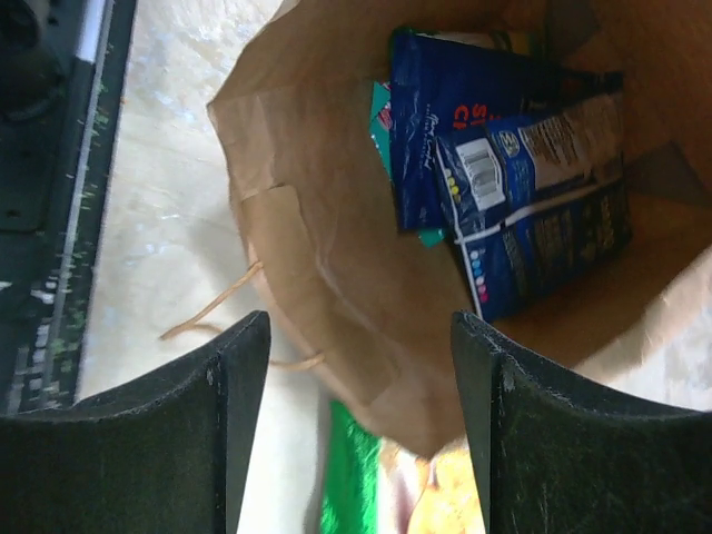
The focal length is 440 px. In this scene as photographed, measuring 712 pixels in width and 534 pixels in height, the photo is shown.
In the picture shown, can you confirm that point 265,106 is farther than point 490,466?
Yes

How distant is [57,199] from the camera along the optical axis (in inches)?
11.06

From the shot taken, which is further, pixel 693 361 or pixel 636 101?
pixel 693 361

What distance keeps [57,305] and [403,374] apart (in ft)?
0.721

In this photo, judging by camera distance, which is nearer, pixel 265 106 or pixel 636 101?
pixel 265 106

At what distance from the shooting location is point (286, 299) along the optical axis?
0.862 feet

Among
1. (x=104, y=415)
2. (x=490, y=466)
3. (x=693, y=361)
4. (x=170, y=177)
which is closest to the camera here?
(x=104, y=415)

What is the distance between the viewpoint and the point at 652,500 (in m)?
0.052

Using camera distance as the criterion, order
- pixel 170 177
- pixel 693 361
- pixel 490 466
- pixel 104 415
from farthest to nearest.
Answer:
pixel 693 361 > pixel 170 177 > pixel 490 466 > pixel 104 415

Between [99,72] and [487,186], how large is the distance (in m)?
0.289

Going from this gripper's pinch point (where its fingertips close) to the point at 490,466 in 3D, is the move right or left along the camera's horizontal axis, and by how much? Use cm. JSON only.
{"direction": "right", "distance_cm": 3.2}

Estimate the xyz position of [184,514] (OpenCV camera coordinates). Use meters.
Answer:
(-0.033, 0.045, 0.080)

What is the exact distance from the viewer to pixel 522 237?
1.052 ft

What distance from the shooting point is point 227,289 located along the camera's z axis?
0.307 meters

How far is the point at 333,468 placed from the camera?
0.968 feet

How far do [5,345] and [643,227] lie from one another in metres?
0.470

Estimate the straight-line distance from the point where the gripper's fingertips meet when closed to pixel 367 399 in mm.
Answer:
126

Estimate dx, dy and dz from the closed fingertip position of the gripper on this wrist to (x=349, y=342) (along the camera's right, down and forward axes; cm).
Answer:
(-0.7, 2.8, 12.5)

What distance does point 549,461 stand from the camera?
72 mm

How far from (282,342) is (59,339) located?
0.452 feet

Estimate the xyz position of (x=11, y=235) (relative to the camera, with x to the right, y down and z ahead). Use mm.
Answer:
(-217, -23, 266)

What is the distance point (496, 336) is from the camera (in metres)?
0.115

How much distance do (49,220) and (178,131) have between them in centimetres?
10.6

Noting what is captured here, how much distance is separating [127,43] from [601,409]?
1.263 ft

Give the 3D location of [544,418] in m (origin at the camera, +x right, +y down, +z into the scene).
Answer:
(0.031, 0.025, 0.074)

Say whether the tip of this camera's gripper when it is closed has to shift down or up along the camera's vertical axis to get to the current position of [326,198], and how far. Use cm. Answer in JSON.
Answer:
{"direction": "up", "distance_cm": 6.7}

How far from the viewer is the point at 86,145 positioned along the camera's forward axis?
297 mm
